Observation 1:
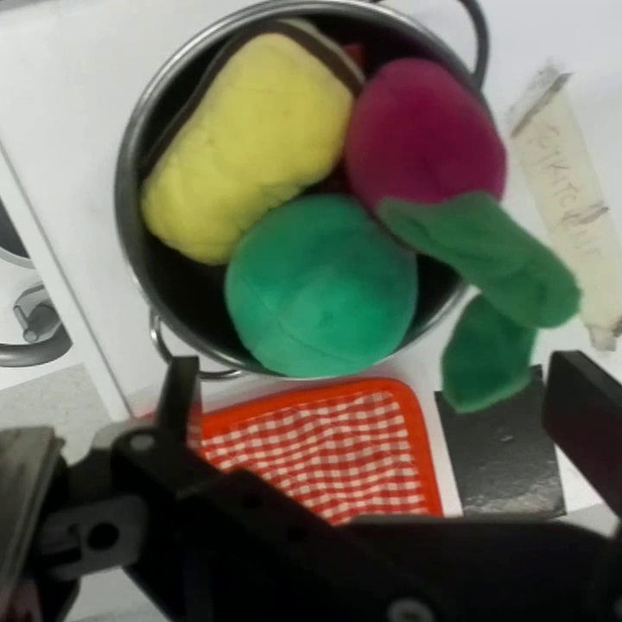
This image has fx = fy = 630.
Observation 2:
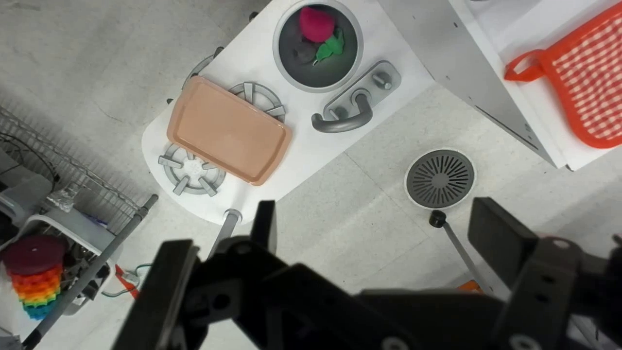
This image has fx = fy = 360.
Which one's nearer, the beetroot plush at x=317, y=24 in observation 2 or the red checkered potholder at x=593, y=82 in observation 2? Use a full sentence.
Depth-wise, of the beetroot plush at x=317, y=24 in observation 2 and the red checkered potholder at x=593, y=82 in observation 2, the nearer is the red checkered potholder.
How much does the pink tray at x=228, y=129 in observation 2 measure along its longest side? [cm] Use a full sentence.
The true length of the pink tray at x=228, y=129 in observation 2, not its pixel size, is 22.8 cm.
